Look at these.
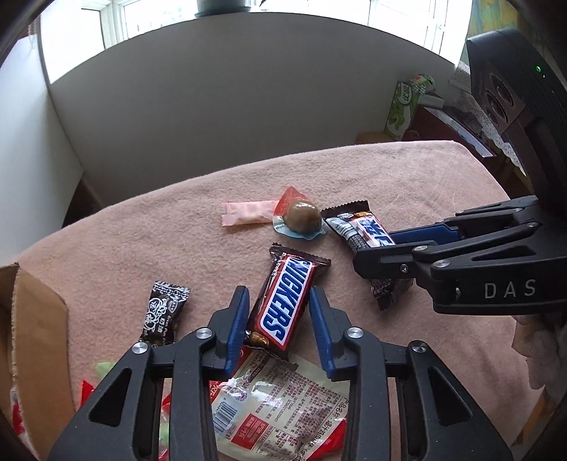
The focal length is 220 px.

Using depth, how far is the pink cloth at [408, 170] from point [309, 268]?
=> Around 18.2 cm.
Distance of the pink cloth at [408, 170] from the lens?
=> About 21.3 cm from the camera.
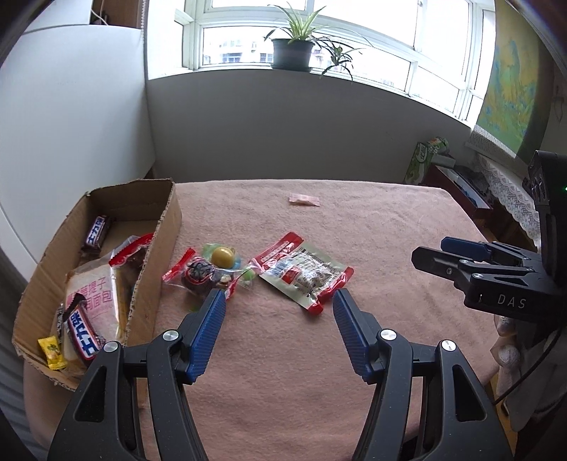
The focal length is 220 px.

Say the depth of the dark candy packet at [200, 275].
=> Approximately 19.4 cm.
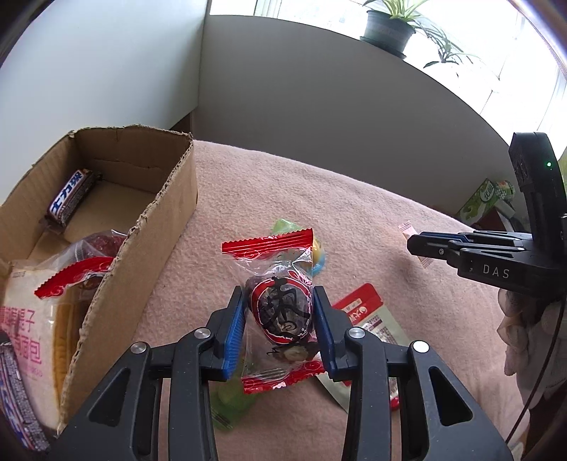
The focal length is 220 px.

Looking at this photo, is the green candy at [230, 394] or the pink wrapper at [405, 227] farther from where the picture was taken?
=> Looks like the pink wrapper.
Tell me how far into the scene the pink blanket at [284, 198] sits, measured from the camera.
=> Maybe 20.1 cm.
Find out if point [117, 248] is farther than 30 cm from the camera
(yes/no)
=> no
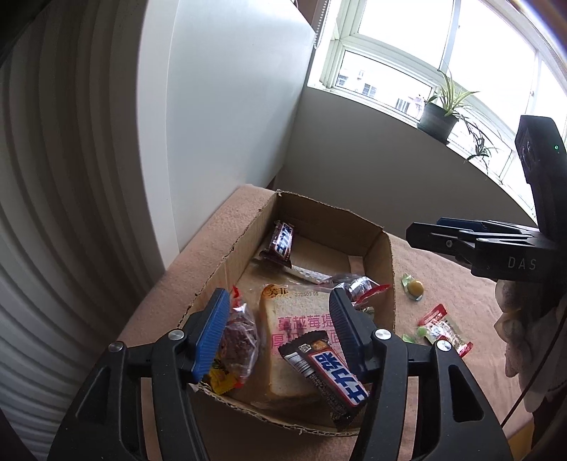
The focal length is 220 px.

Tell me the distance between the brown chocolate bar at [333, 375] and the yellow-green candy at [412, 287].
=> Best guess: 22.3 cm.
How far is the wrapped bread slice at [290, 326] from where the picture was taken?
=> Depth: 17.3 cm.
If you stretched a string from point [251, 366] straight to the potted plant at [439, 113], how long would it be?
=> It's about 84.0 cm.
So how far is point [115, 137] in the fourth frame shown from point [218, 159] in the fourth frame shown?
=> My estimate is 17.2 cm.
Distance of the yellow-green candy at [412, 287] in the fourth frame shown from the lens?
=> I'd say 27.9 cm.
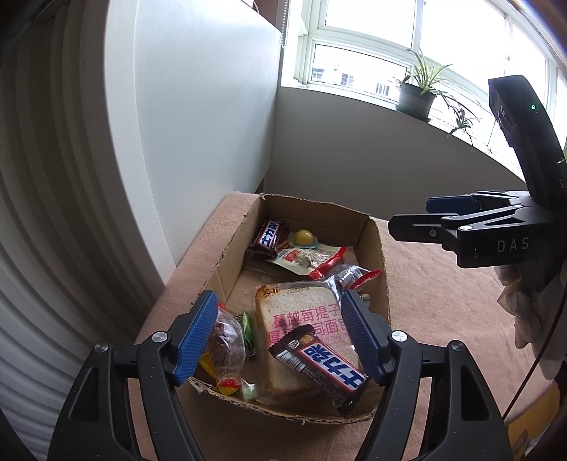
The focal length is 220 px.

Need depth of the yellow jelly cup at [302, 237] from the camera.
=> It's about 29.3 cm away.
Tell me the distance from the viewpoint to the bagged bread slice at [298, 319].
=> Looks like 18.3 cm.
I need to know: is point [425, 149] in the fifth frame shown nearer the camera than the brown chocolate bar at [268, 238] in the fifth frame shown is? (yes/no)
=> no
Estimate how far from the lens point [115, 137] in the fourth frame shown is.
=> The depth is 12.9 cm.
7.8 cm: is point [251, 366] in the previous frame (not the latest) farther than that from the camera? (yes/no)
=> yes
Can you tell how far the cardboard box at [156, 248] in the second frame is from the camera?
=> I'd estimate 18.1 cm.
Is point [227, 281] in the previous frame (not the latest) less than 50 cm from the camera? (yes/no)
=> yes
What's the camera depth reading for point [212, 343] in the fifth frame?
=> That's 15.0 cm.
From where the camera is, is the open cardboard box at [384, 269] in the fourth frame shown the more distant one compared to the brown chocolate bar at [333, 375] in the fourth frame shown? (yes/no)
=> yes
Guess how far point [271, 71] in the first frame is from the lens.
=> Close to 46.2 cm.
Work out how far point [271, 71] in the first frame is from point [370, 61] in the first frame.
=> About 33.7 cm.
